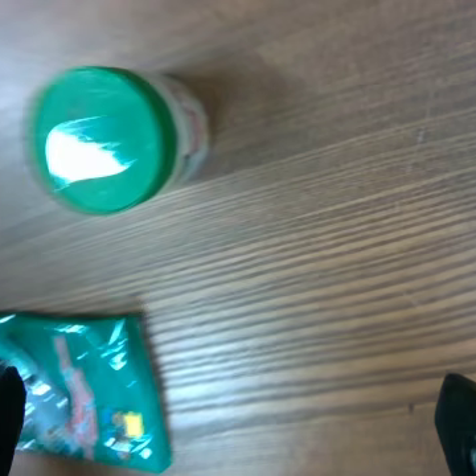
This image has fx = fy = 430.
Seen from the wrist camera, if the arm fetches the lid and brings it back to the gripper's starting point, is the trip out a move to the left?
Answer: yes
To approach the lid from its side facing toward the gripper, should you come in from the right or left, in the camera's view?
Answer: right
